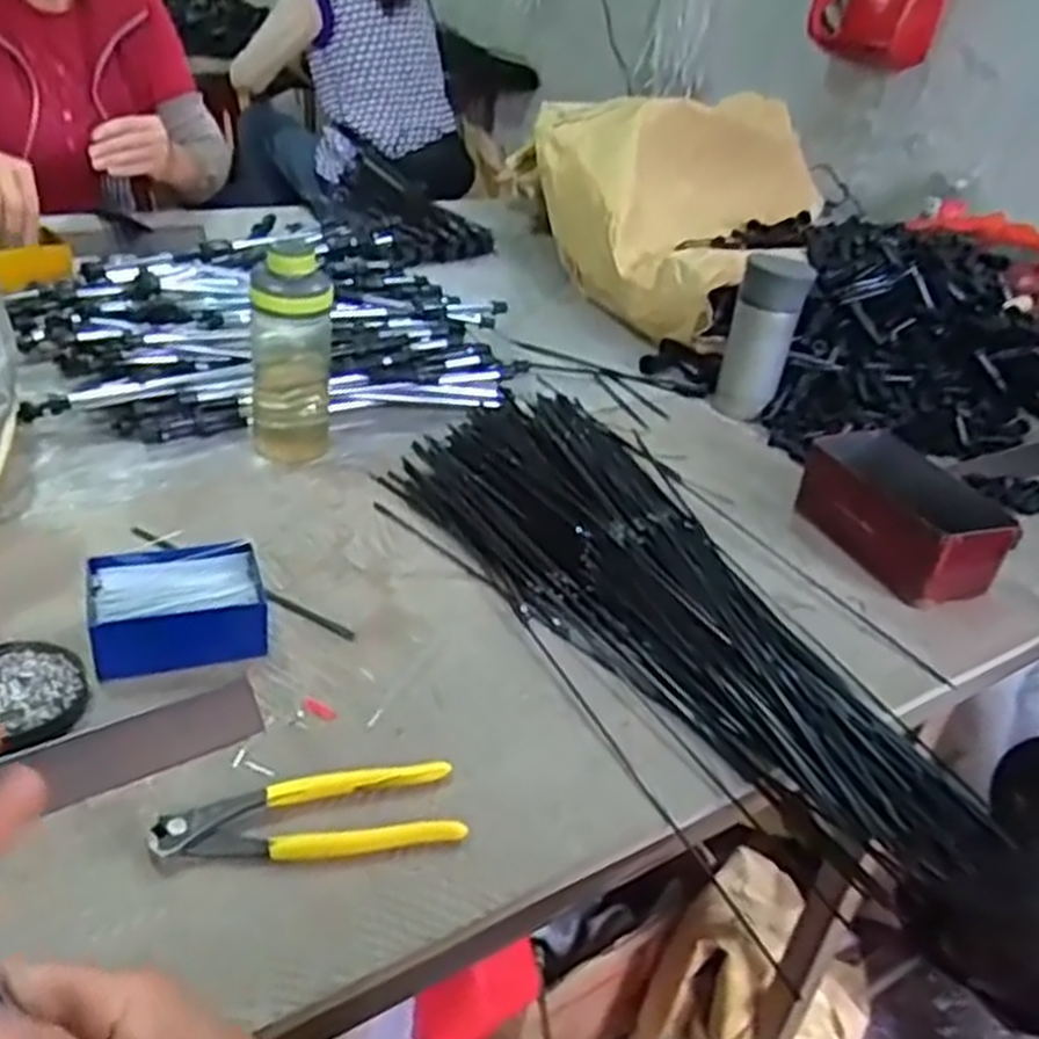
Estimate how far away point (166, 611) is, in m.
0.602
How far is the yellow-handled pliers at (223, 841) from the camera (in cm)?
51.1
